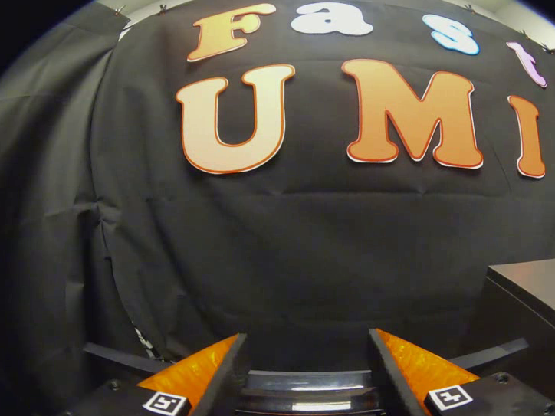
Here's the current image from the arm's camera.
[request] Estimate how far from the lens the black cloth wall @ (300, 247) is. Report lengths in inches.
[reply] 22.9
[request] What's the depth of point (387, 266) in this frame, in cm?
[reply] 54.7
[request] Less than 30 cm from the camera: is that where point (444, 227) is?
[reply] No.
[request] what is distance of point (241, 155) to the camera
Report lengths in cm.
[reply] 57.1
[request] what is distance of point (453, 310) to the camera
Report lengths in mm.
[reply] 520
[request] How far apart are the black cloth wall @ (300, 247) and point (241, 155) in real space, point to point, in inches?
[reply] 11.2
